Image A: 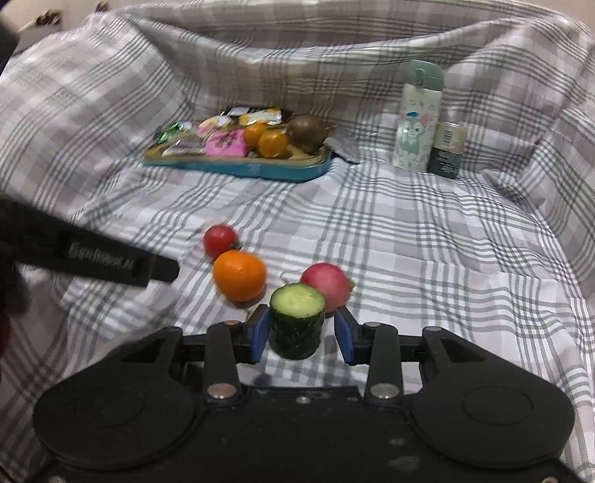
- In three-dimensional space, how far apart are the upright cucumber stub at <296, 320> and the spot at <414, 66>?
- around 39.6 cm
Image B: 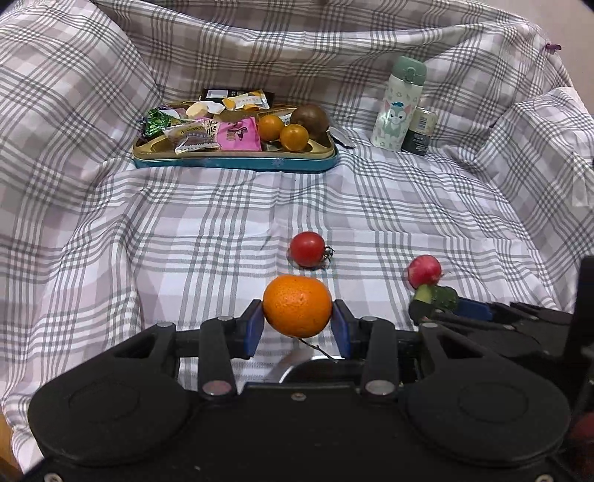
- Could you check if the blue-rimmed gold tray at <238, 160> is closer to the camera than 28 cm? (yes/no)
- no
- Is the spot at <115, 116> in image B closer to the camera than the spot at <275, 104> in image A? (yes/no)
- yes
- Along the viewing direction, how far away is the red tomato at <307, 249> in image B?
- around 25.6 cm
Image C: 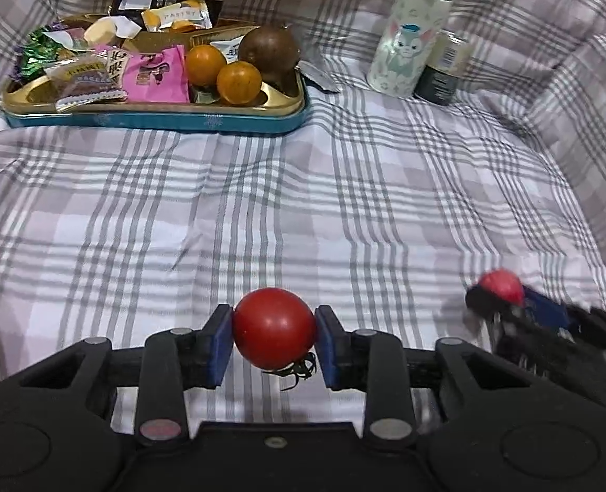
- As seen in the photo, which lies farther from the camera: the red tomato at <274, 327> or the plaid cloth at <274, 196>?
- the plaid cloth
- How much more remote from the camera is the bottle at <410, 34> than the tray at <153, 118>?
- around 8.1 cm
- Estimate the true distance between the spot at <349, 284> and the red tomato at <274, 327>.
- around 14.8 cm
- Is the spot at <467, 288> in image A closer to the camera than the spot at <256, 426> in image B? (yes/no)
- no
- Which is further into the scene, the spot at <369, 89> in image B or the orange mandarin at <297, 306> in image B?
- the spot at <369, 89> in image B
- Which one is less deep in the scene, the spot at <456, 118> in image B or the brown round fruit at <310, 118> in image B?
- the brown round fruit at <310, 118> in image B
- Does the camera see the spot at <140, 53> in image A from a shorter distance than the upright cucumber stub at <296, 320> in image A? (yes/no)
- no
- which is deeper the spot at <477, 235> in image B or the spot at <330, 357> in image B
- the spot at <477, 235> in image B
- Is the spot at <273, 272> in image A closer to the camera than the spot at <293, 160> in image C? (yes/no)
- yes
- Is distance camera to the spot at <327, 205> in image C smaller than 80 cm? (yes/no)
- yes
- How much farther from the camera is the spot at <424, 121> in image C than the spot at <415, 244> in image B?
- 12.1 cm
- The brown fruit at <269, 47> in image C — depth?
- around 33.8 cm
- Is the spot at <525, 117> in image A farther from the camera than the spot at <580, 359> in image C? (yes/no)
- yes
